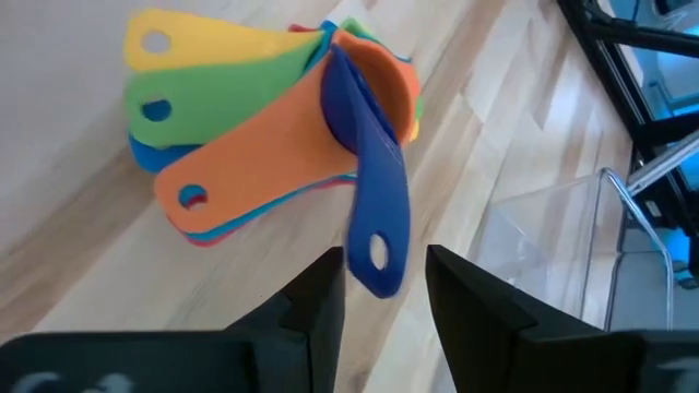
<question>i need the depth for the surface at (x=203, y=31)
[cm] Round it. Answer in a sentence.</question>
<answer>In camera coordinates, the surface at (x=203, y=31) has a depth of 15 cm.</answer>
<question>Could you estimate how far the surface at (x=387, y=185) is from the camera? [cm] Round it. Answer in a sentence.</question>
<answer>The surface at (x=387, y=185) lies at roughly 12 cm from the camera.</answer>
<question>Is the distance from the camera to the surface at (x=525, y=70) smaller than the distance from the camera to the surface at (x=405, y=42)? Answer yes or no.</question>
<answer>no</answer>
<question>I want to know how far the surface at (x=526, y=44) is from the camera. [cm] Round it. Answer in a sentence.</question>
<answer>The camera is separated from the surface at (x=526, y=44) by 44 cm.</answer>
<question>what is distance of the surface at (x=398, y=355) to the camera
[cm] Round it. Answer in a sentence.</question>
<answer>In this image, the depth of the surface at (x=398, y=355) is roughly 26 cm.</answer>
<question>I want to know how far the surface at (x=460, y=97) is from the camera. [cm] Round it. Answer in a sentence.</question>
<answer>The estimated depth of the surface at (x=460, y=97) from the camera is 34 cm.</answer>
